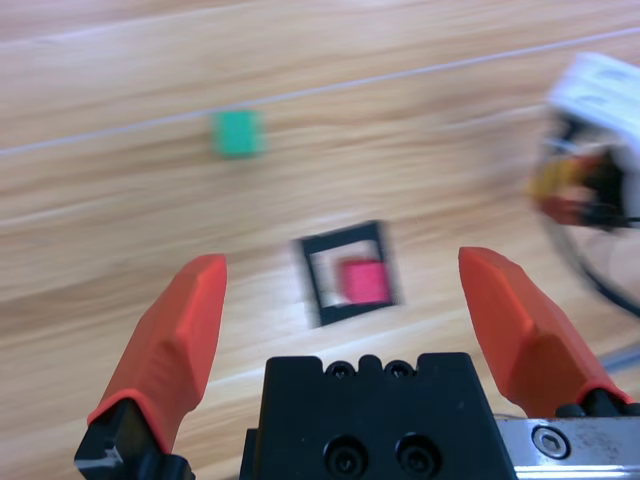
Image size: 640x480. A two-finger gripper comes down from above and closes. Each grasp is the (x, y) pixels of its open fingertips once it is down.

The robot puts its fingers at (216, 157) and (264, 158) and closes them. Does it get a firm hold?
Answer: Yes

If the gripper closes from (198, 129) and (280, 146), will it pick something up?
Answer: Yes

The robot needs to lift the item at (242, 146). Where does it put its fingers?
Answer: [[211, 139], [269, 138]]

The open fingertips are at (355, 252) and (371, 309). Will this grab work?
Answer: Yes

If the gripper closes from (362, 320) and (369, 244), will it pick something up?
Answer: Yes

